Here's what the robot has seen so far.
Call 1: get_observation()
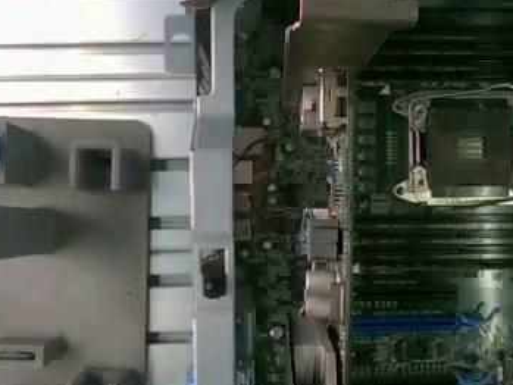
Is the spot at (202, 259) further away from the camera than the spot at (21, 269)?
No.

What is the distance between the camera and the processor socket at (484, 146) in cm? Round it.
38

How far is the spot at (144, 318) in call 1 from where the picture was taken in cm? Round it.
39

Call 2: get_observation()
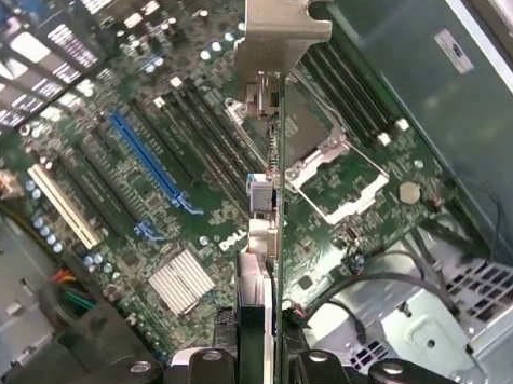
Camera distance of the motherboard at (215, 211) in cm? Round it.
38

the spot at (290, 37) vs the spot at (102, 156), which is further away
spot at (102, 156)

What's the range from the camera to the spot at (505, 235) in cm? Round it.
38

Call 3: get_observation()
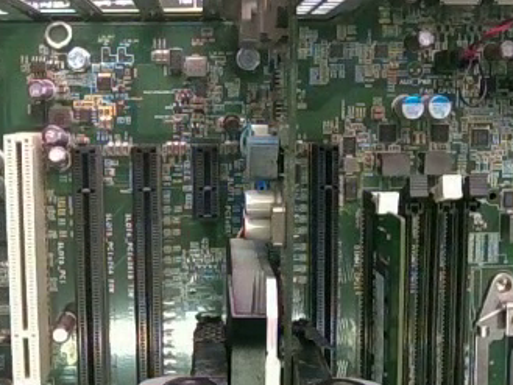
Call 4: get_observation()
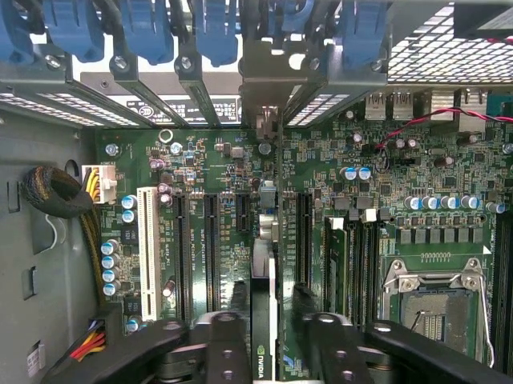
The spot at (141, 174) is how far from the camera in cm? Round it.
21

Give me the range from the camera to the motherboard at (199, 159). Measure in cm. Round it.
21

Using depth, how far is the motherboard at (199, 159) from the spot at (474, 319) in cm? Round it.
23

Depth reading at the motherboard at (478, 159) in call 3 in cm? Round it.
22

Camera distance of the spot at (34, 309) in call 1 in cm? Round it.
39

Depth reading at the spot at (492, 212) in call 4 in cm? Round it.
22

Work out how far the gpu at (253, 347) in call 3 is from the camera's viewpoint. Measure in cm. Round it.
13

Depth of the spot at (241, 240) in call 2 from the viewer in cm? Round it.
38

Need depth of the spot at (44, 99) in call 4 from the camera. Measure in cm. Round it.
12

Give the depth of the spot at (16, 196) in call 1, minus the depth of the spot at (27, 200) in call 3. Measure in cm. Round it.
20

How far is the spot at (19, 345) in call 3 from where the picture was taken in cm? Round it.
21

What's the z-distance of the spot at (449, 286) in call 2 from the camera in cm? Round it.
40

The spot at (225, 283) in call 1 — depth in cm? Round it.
23

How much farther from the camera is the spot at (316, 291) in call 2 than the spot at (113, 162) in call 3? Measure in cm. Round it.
17

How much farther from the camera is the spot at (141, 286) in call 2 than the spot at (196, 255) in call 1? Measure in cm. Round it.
14

